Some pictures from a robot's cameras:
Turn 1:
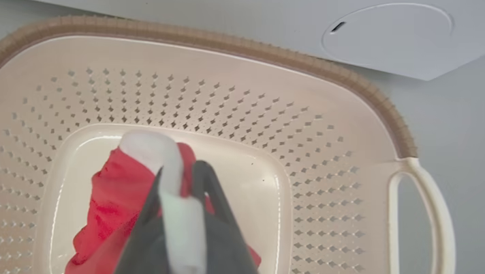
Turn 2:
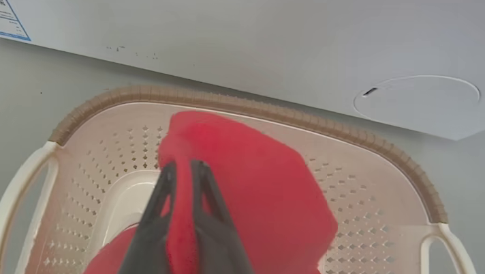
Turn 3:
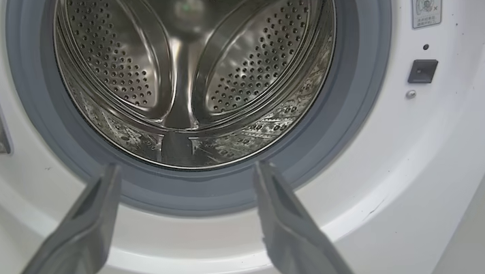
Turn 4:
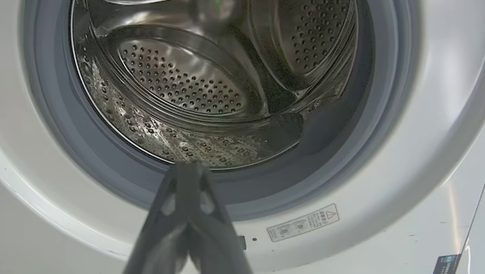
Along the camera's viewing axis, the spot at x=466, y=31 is 11 inches out.
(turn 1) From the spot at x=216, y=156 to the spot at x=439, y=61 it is 10 inches.
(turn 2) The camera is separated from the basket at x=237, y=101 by 10 inches.
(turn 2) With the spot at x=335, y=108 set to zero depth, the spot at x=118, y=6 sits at -5 inches.
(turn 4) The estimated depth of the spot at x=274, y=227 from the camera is 16 inches.
